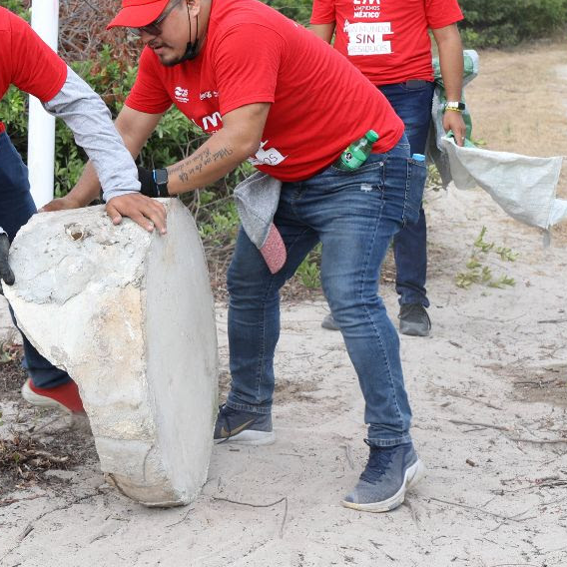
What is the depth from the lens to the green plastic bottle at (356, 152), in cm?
382.8
